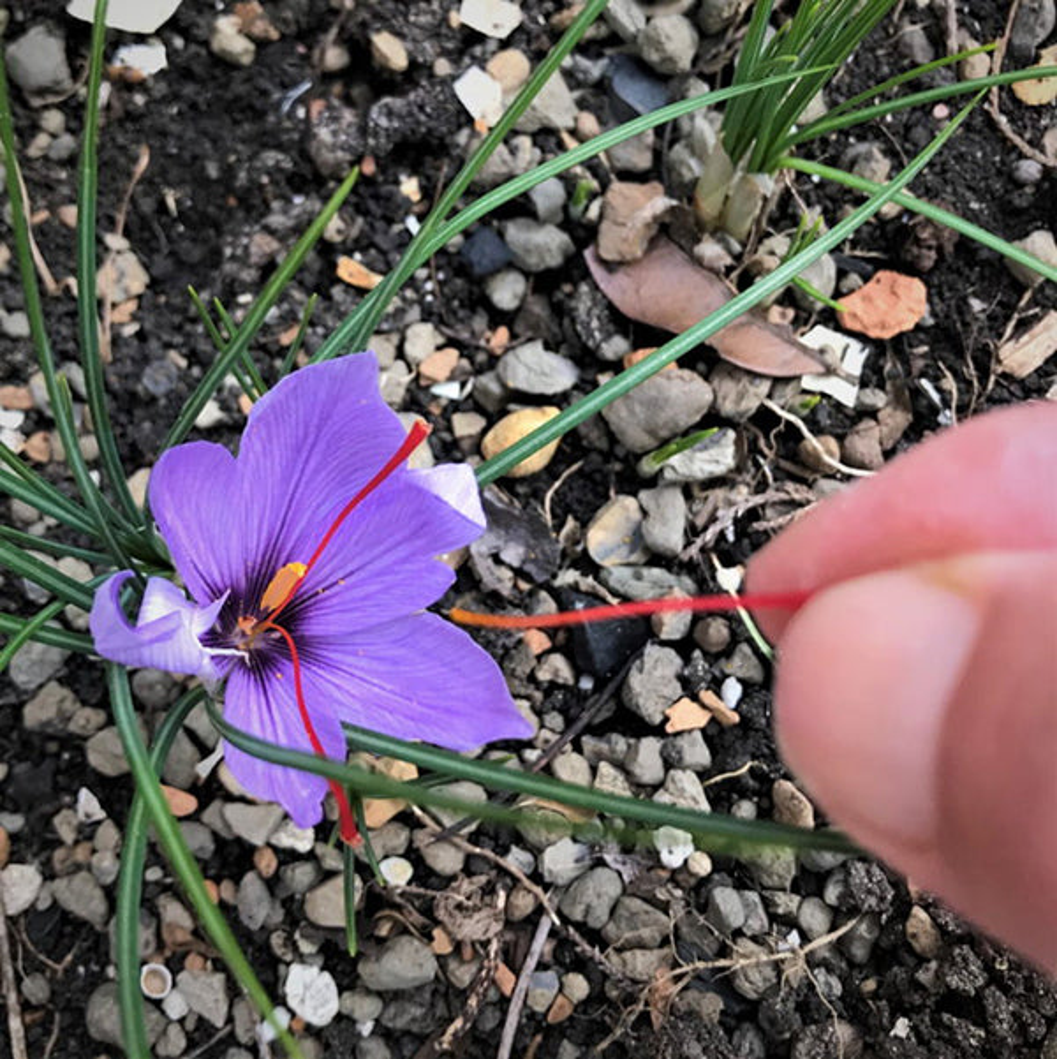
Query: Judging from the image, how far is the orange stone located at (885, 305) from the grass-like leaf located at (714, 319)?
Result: 0.071m
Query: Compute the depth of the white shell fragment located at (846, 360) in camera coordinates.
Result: 0.270m
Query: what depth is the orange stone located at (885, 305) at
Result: 0.273m
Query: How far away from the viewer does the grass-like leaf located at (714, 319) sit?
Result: 0.211m
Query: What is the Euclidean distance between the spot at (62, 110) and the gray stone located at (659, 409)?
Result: 0.102m
